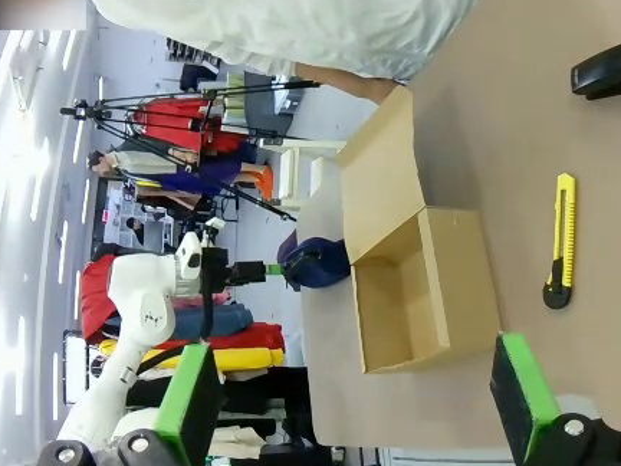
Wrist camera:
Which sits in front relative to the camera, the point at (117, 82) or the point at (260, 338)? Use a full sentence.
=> When the point at (117, 82) and the point at (260, 338) are compared by distance to the camera, the closer is the point at (260, 338).
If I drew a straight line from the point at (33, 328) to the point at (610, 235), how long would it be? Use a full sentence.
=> The point at (33, 328) and the point at (610, 235) sit about 6.29 m from each other.
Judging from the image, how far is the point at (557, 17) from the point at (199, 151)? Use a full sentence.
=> The vector from the point at (557, 17) to the point at (199, 151) has a length of 3.59 m.
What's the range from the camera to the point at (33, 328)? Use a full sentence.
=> The point at (33, 328) sits 5.51 m from the camera.
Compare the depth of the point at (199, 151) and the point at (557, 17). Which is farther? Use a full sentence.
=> Between the point at (199, 151) and the point at (557, 17), the one lying at greater depth is the point at (199, 151).
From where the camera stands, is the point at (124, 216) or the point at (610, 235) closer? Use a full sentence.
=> Measured from the camera, the closer of the point at (124, 216) and the point at (610, 235) is the point at (610, 235).
